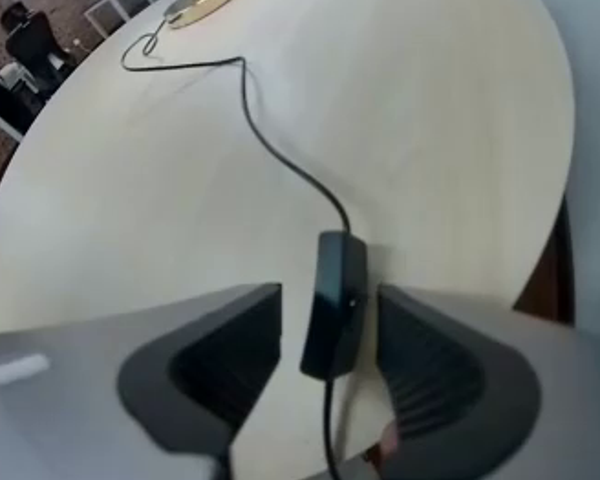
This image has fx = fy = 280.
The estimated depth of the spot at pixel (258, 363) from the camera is 9.6cm.
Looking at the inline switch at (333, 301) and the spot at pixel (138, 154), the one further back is the spot at pixel (138, 154).
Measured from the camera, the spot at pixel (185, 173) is 20.9cm away.
